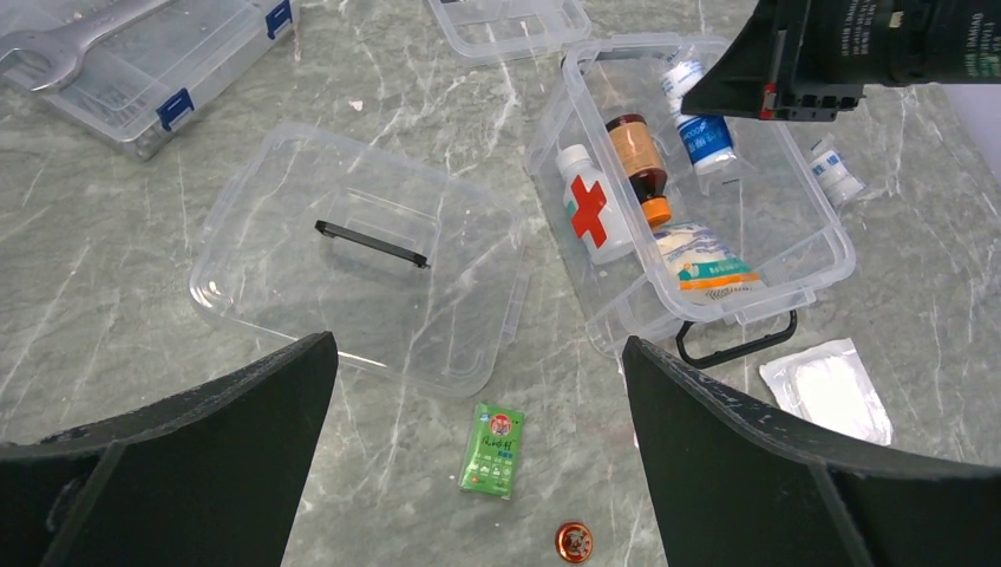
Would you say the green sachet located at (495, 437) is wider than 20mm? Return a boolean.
true
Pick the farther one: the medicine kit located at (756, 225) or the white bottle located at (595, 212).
the medicine kit
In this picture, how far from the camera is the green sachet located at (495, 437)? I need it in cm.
35.0cm
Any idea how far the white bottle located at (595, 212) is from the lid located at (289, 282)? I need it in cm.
23.0cm
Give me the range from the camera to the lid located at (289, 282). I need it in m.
0.372m
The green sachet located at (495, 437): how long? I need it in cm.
5.6cm
